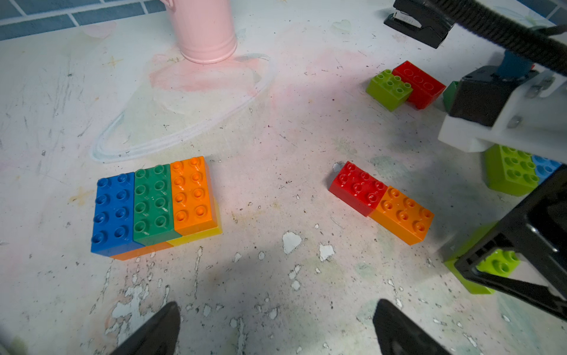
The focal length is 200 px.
Query: Interpolating halfway from the small lime brick at (390, 89) toward the stacked block at (153, 203), is the new point to the right or left of where you started?
Result: Left
Query: After img = np.flipud(img), which side of the stacked block at (153, 203) is the small lime brick at (390, 89) on, left or right?
Result: Right
